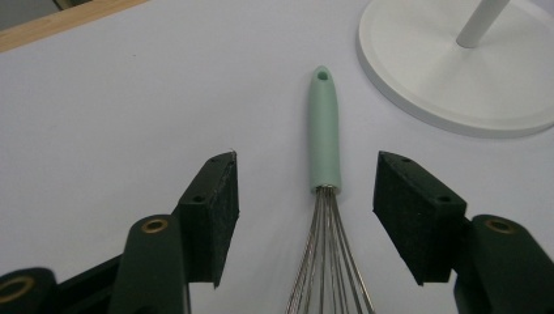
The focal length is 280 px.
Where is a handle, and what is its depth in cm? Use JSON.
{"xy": [324, 107], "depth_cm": 22.1}
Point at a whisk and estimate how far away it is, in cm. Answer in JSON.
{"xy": [329, 291], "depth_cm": 17.5}
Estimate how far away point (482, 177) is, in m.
0.214
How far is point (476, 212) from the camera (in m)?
0.201
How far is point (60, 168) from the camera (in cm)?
22.5
